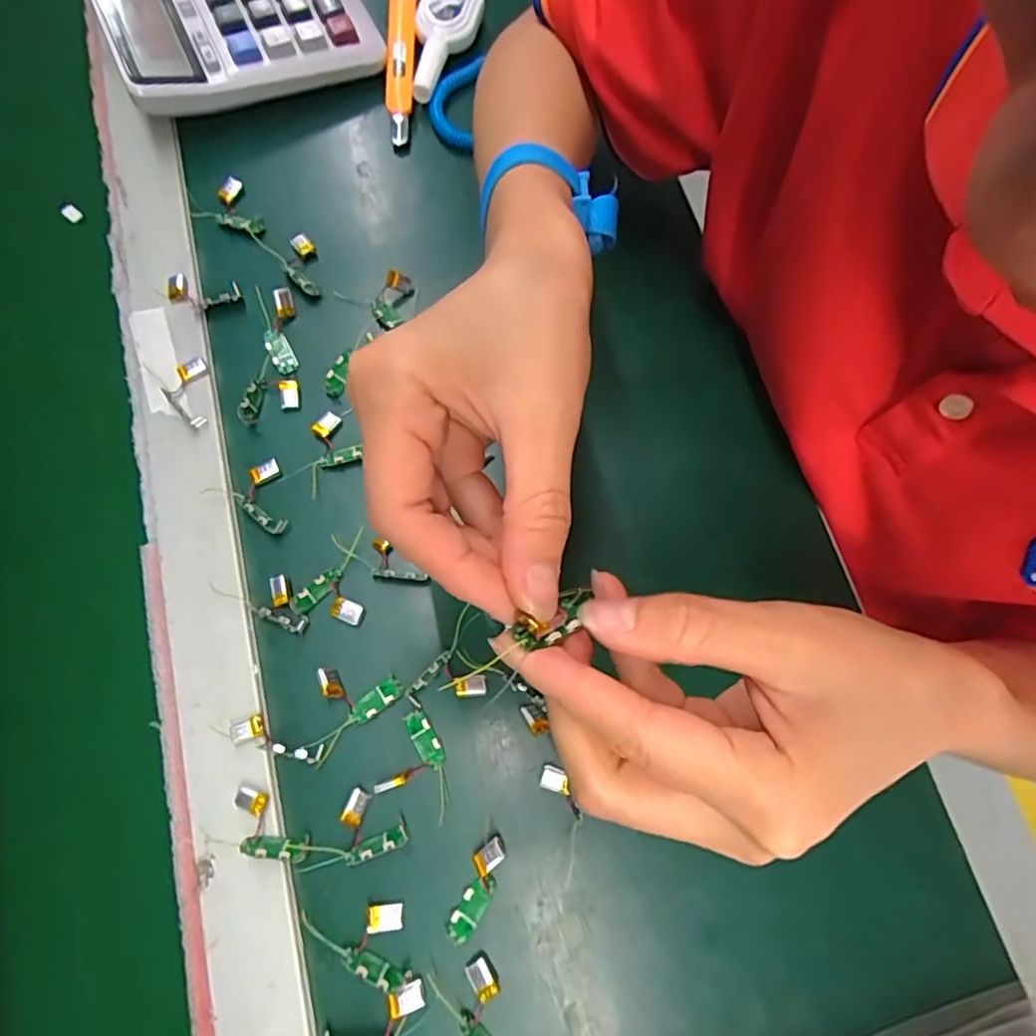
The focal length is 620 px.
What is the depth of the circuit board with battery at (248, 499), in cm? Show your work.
Endpoints: (201, 492), (273, 461)
True span ≈ 4.0 cm
Apparent span = √((273 - 201)² + (492 - 461)²) = 78 px
Distance from the camera = focal length × true span / apparent span = 620 × 4.0 / 78 = 31.8 cm
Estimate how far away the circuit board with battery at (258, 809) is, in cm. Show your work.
Endpoints: (239, 788), (302, 861)
True span ≈ 4.4 cm
Apparent span = √((302 - 239)² + (861 - 788)²) = 96 px
Distance from the camera = focal length × true span / apparent span = 620 × 4.4 / 96 = 28.4 cm
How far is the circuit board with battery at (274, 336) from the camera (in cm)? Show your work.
Endpoints: (255, 288), (297, 372)
True span ≈ 5.3 cm
Apparent span = √((297 - 255)² + (372 - 288)²) = 94 px
Distance from the camera = focal length × true span / apparent span = 620 × 5.3 / 94 = 35.0 cm
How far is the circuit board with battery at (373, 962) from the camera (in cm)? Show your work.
Endpoints: (386, 902), (386, 994)
True span ≈ 4.0 cm
Apparent span = 994 - 902 = 92 px
Distance from the camera = focal length × true span / apparent span = 620 × 4.0 / 92 = 27.0 cm
